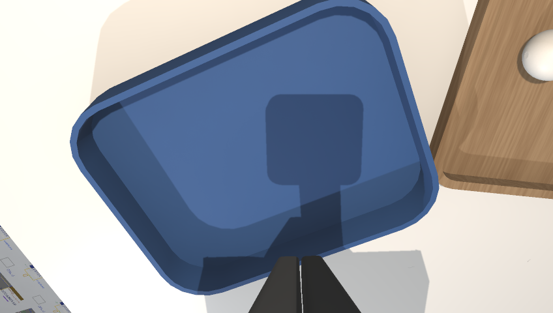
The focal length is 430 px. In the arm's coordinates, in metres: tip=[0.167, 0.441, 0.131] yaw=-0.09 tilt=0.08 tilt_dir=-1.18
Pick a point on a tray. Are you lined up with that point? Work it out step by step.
Tray: at (263, 147)
Going straight down, the gripper lands at: (284, 125)
Error right in the picture ~ -0.014 m
Error up in the picture ~ -0.014 m
Picture right, in the arm's axes = (cos(yaw), sin(yaw)) = (cos(-0.09), sin(-0.09)) = (0.996, -0.090)
Picture up, in the arm's axes = (-sin(yaw), cos(yaw)) = (0.090, 0.996)
Move = error right * picture right + error up * picture up = -0.014 * (0.996, -0.090) + (-0.014) * (0.090, 0.996) = (-0.015, -0.013) m
Target = tip + move = (0.167, 0.441) + (-0.015, -0.013) = (0.152, 0.428) m
Distance to move = sqrt((-0.015)**2 + (-0.013)**2) = 0.01985 m
Lined up (within 0.02 m)? 0.01985 < 0.02, so yes
